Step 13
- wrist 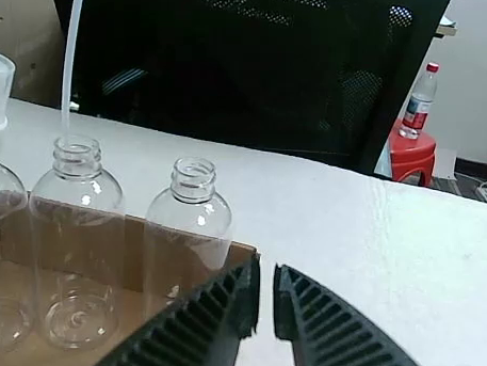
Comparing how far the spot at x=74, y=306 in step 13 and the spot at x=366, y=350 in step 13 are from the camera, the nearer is the spot at x=366, y=350 in step 13.
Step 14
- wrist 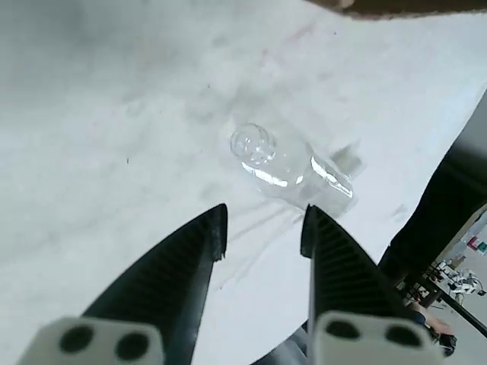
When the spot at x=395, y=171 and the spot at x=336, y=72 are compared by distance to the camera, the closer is the spot at x=336, y=72.
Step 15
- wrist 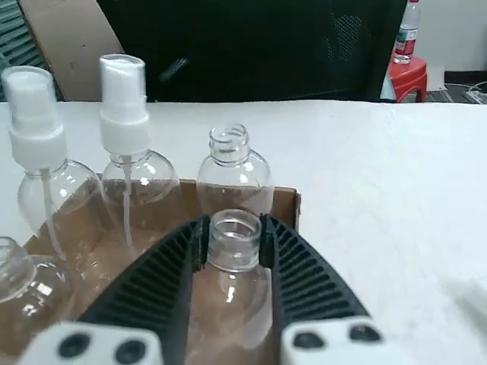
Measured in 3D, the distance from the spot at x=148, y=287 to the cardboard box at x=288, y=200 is 16.1 cm.
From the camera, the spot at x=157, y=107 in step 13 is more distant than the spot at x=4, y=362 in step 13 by 40.4 cm.
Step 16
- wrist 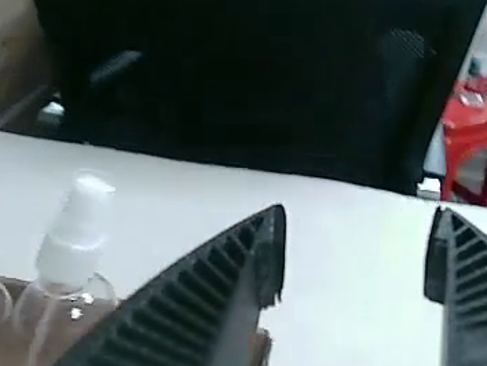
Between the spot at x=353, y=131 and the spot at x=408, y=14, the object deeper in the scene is the spot at x=353, y=131.
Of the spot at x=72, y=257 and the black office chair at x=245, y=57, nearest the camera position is the spot at x=72, y=257.
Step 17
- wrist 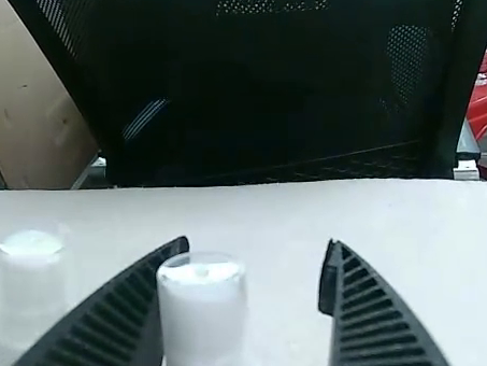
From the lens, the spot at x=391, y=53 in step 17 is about 43.6 cm away.
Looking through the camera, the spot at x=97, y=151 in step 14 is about 14.3 cm away.
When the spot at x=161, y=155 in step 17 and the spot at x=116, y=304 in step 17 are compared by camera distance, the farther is the spot at x=161, y=155 in step 17.
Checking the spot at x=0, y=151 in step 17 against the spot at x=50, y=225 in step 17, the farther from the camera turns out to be the spot at x=0, y=151 in step 17.
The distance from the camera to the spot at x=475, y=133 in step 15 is 36.5 cm.
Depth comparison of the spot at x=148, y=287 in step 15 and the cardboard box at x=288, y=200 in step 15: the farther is the cardboard box at x=288, y=200 in step 15.
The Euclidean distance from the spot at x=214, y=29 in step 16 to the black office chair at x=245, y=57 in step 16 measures 4.2 cm.
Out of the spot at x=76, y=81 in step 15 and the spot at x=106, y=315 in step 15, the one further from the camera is the spot at x=76, y=81 in step 15.
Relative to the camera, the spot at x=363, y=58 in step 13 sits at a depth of 54.2 cm.
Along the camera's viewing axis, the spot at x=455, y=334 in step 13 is 29.5 cm out.
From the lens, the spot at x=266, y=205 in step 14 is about 23.7 cm away.
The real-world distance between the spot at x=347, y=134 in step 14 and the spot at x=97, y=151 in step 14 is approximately 17.4 cm.
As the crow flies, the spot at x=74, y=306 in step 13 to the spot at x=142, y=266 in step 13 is 4.0 cm.
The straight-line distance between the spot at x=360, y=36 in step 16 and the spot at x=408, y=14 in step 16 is 5.0 cm.
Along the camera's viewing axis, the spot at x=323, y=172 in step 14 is 26.1 cm out.
